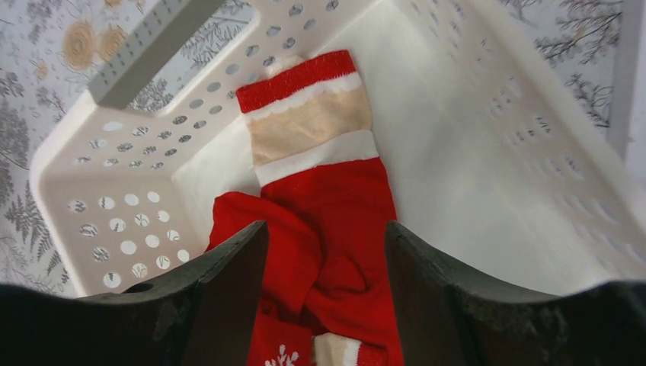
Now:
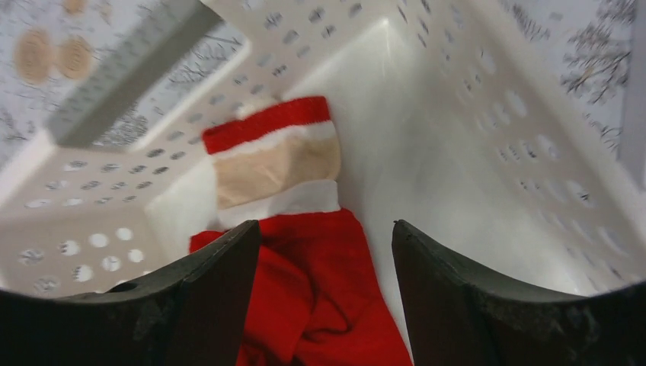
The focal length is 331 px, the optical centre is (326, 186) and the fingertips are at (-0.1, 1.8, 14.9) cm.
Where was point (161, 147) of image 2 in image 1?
[184, 114]
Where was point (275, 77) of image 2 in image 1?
[283, 49]
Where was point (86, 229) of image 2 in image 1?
[121, 189]
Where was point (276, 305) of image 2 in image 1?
[290, 261]
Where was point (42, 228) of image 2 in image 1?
[85, 184]
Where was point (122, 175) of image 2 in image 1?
[151, 139]
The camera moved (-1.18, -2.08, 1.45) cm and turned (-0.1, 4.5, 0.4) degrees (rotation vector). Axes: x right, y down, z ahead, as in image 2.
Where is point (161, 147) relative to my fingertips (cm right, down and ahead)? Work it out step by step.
Match in image 1: (184, 114)
Lens distortion: small
Without the rotation = (184, 114) rotated by (0.1, -4.5, -0.4) degrees = (151, 112)
Parallax in y = 112 - 147 = -35 px
Pixels from centre = 112 - 186 = -74 px
Depth = (focal length * move down - pixels from centre * move ahead) / parallax = (331 * (-2.08) - (-74) * 1.45) / (-35) = (-688.48 - (-107.3)) / (-35) = -581.18 / (-35) = 16.6 cm
Right of the camera = (x - centre x) * depth / focal length = (161 - 326) * 16.6 / 331 = -8.3 cm
Down from the camera = (y - centre y) * depth / focal length = (147 - 186) * 16.6 / 331 = -2.0 cm
From the fingertips = (right, down, depth) - fingertips = (-8.3, -2.0, 16.6) - (-0.1, 1.8, 14.9) = (-8.2, -3.8, 1.7) cm
Between the fingers? no
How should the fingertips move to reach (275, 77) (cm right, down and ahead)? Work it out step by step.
Match in image 1: (283, 49)
Lens distortion: small
Without the rotation = (283, 49) rotated by (0.1, -4.5, -0.4) degrees = (255, 47)
Parallax in y = 47 - 77 = -30 px
Pixels from centre = 47 - 186 = -139 px
Depth = (focal length * move down - pixels from centre * move ahead) / parallax = (331 * (-2.08) - (-139) * 1.45) / (-30) = (-688.48 - (-201.55)) / (-30) = -486.93 / (-30) = 16.2 cm
Right of the camera = (x - centre x) * depth / focal length = (275 - 326) * 16.2 / 331 = -2.5 cm
Down from the camera = (y - centre y) * depth / focal length = (77 - 186) * 16.2 / 331 = -5.3 cm
From the fingertips = (right, down, depth) - fingertips = (-2.5, -5.3, 16.2) - (-0.1, 1.8, 14.9) = (-2.4, -7.1, 1.3) cm
Between the fingers? no
